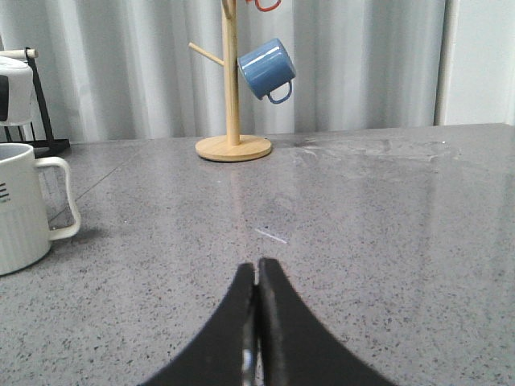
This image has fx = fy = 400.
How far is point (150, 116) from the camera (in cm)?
78.3
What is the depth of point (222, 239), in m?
0.372
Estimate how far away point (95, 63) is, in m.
0.750
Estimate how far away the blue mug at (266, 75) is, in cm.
59.2
